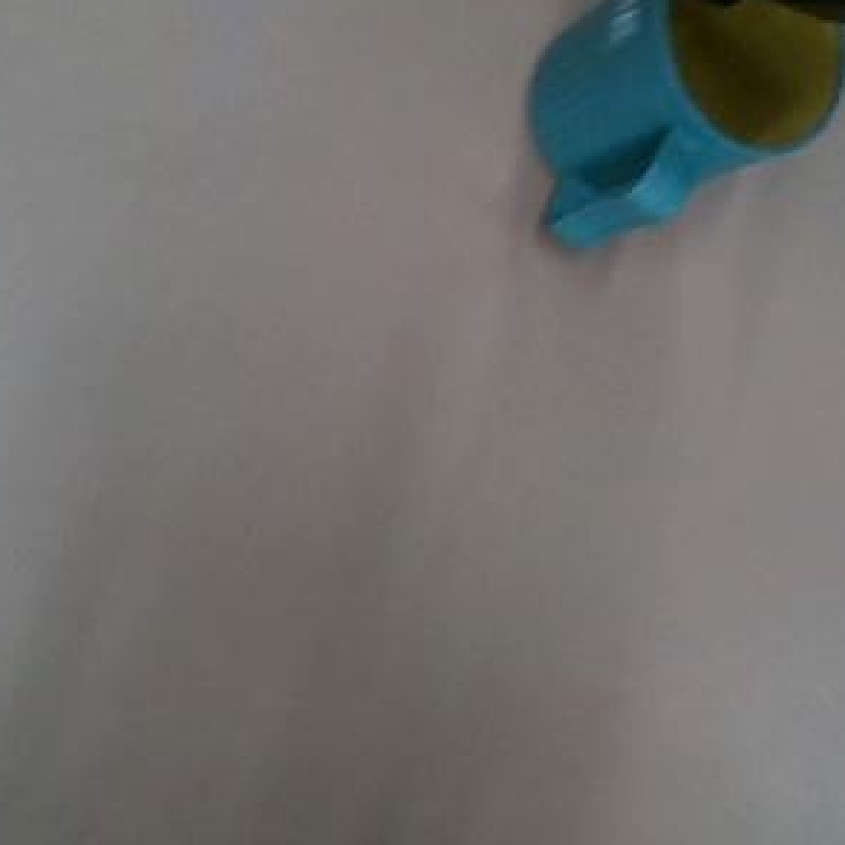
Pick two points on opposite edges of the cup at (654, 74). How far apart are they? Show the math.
True size ≈ 7.6 cm
Opposite edges: (601, 4), (729, 172)
Size in the image = sqrt((729 - 601)^2 + (172 - 4)^2) = 211 px
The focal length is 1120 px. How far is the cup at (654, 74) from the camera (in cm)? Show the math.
Depth = focal length * true size / size in the image = 1120 * 7.6 / 211 = 40.3 cm
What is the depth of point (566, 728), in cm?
45.1
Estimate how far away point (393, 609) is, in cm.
41.7
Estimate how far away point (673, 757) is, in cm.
47.3
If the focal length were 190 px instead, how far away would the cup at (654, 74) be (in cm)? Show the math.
Depth = focal length * true size / size in the image = 190 * 7.6 / 211 = 6.8 cm
